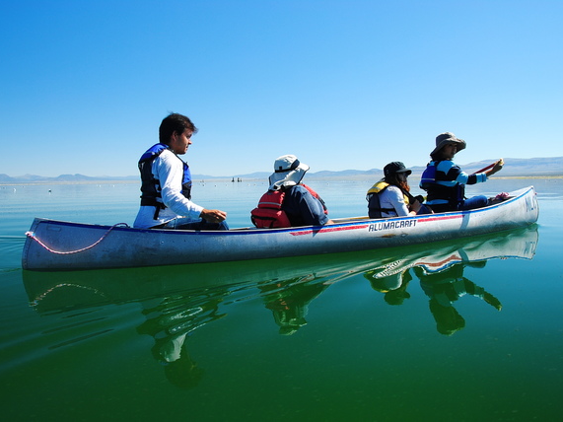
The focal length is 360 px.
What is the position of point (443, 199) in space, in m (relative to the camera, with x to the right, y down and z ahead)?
(3.41, -0.24, 7.48)

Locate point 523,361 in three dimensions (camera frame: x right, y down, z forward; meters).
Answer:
(1.70, 1.06, 2.49)

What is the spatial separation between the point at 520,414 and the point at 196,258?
4.31 m

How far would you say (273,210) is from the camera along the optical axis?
5.82 meters

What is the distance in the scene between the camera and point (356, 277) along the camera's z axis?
15.6ft

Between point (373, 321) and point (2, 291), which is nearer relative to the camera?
point (373, 321)

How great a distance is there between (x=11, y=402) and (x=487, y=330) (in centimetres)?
343

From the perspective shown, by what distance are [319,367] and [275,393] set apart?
1.36 feet

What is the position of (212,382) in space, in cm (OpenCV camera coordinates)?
(-45, 111, 235)

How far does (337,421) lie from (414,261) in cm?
402

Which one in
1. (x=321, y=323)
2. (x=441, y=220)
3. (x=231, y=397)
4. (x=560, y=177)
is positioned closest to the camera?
(x=231, y=397)

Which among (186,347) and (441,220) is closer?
(186,347)

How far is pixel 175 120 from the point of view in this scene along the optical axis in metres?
5.18

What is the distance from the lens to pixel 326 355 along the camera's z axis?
2.66 m

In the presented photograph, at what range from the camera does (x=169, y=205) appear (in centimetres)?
476

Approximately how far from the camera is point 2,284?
461 cm

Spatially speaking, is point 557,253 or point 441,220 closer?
point 557,253

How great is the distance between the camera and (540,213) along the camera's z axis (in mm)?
10813

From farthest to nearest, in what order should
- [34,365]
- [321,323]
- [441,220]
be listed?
[441,220], [321,323], [34,365]

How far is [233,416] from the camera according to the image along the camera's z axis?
2.03 m

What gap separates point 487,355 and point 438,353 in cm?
35

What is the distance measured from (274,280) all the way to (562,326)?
302 centimetres

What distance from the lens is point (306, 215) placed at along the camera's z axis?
5775 mm
